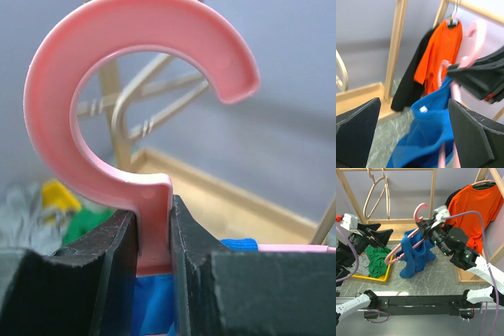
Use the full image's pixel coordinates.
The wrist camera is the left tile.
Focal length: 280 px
The picture puts the hook near 87,42 at a depth of 7.8 centimeters.
The estimated depth of pixel 151,106 from the camera is 88.1 centimeters.
The Euclidean distance from the hook near 87,42 to pixel 261,23 measures 57.6 centimeters.
The camera sees pixel 261,23 at a depth of 55.0 centimeters.
distance from pixel 210,220 to pixel 312,175 is roughly 27.4 centimeters
From the lens, pixel 9,147 is about 68.0 centimeters away.
In the real scene, pixel 45,284 and pixel 9,147 are separated by 74.5 centimeters, point to point.
